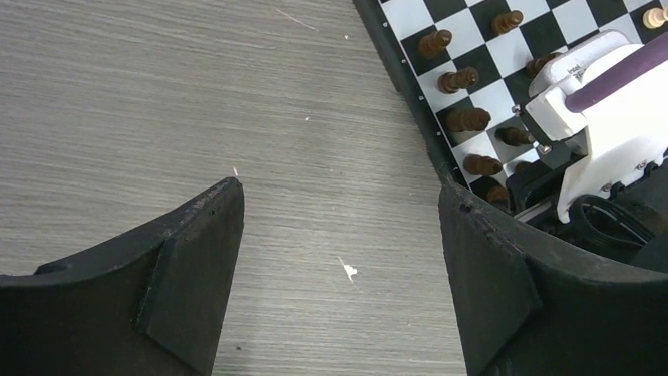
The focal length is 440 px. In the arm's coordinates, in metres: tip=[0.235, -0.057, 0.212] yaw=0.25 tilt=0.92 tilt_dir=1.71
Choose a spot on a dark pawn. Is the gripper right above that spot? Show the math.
Dark pawn: pixel (454, 80)
Where the gripper would land: (305, 169)
Error right in the picture ≈ 0.106 m
Error up in the picture ≈ 0.066 m
Picture right, in the arm's axes = (cos(yaw), sin(yaw)) = (cos(0.25), sin(0.25)) = (0.969, 0.247)
Picture up, in the arm's axes = (-sin(yaw), cos(yaw)) = (-0.247, 0.969)
Move = error right · picture right + error up · picture up = 0.106 · (0.969, 0.247) + 0.066 · (-0.247, 0.969) = (0.086, 0.090) m
New position = tip + move = (0.235, -0.057) + (0.086, 0.090) = (0.321, 0.033) m
Length of the move = √(0.086² + 0.090²) = 0.124 m
Lined up (within 0.02 m)? 0.124 ≥ 0.02, so no
